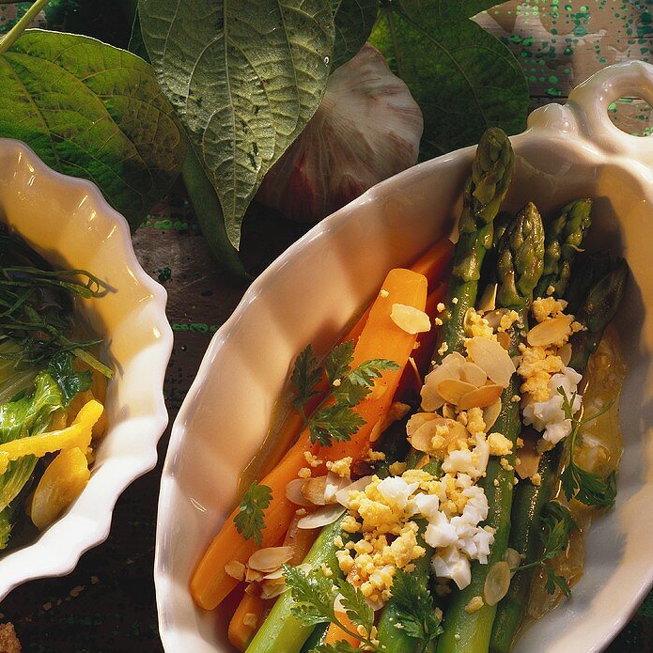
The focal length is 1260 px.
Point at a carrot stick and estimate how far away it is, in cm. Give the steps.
Position in the image: (296, 455)
Edge pixels: (203, 607), (427, 285)
Span in the image = √((427 − 203)² + (607 − 285)²) = 392 px
True span ≈ 11.2 cm
Depth = focal length × true span ÷ span in the image = 1260 × 11.2 ÷ 392 = 36.0 cm
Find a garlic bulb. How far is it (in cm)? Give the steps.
Position in the image: (347, 142)
Edge pixels: (285, 214), (400, 80)
Span in the image = √((400 − 285)² + (214 − 80)²) = 177 px
True span ≈ 5.4 cm
Depth = focal length × true span ÷ span in the image = 1260 × 5.4 ÷ 177 = 38.4 cm
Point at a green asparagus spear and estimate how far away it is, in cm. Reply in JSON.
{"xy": [458, 306], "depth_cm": 36.5}
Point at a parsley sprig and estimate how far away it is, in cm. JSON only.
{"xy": [362, 629], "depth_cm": 33.8}
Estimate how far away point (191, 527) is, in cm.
34.9
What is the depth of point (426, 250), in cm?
38.1
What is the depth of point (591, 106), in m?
0.353
